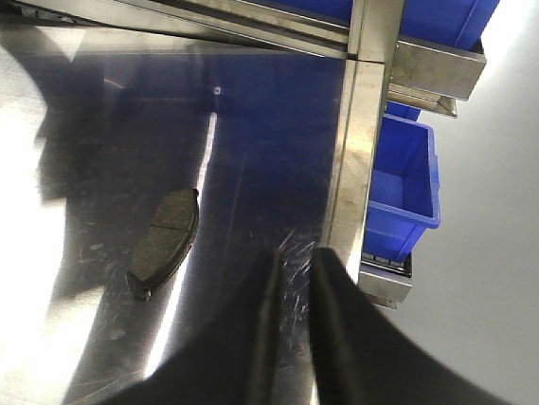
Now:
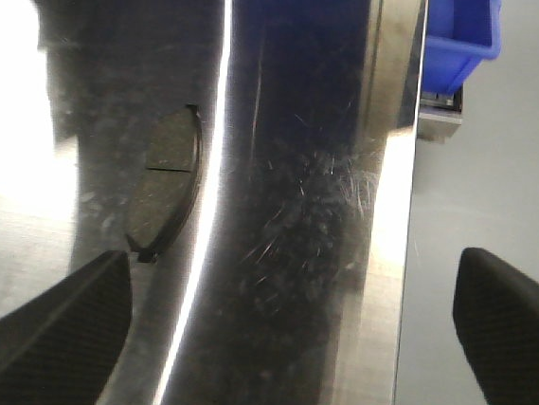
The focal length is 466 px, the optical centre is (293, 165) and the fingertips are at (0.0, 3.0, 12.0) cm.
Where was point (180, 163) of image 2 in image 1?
[180, 223]
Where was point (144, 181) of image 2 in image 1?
[149, 234]
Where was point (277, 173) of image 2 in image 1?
[255, 240]
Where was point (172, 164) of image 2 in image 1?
[174, 224]
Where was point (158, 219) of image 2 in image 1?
[157, 261]
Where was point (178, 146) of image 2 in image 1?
[180, 212]
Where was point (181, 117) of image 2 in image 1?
[184, 193]
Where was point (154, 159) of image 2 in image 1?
[159, 220]
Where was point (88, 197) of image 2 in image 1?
[97, 247]
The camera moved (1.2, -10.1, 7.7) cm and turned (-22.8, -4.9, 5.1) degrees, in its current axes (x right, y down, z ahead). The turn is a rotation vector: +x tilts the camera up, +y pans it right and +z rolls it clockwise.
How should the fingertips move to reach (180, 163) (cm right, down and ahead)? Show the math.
Match in image 1: (180, 223)
Lens distortion: small
Without the rotation = (180, 223) rotated by (22.8, 4.9, -5.1) degrees = (217, 43)
Disparity in y = 43 − 163 = -120 px
Pixels from centre = 43 − 165 = -122 px
Depth = (focal length × move down − pixels from centre × move ahead) ÷ disparity = (466 × (-10.1) − (-122) × 7.7) ÷ (-120) = (-4706.6 − (-939.4)) ÷ (-120) = -3767.2 ÷ (-120) = 31.4 cm
Right of the camera = (x − centre x) × depth ÷ focal length = (180 − 293) × 31.4 ÷ 466 = -7.6 cm
Down from the camera = (y − centre y) × depth ÷ focal length = (163 − 165) × 31.4 ÷ 466 = -0.1 cm
Offset = (right, down, depth) − fingertips = (-7.6, -0.1, 31.4) − (0.0, 3.0, 12.0) = (-7.6, -3.1, 19.4) cm
Would the fingertips close on that exact spot? no
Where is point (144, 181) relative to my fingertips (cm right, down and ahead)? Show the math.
Match in image 1: (149, 234)
Lens distortion: small
Without the rotation = (149, 234) rotated by (22.8, 4.9, -5.1) degrees = (188, 57)
Disparity in y = 57 − 181 = -124 px
Pixels from centre = 57 − 165 = -108 px
Depth = (focal length × move down − pixels from centre × move ahead) ÷ disparity = (466 × (-10.1) − (-108) × 7.7) ÷ (-124) = (-4706.6 − (-831.6)) ÷ (-124) = -3875 ÷ (-124) = 31.2 cm
Right of the camera = (x − centre x) × depth ÷ focal length = (144 − 293) × 31.2 ÷ 466 = -10.0 cm
Down from the camera = (y − centre y) × depth ÷ focal length = (181 − 165) × 31.2 ÷ 466 = 1.1 cm
Offset = (right, down, depth) − fingertips = (-10.0, 1.1, 31.2) − (0.0, 3.0, 12.0) = (-10.0, -1.9, 19.2) cm
Would the fingertips close on that exact spot? no
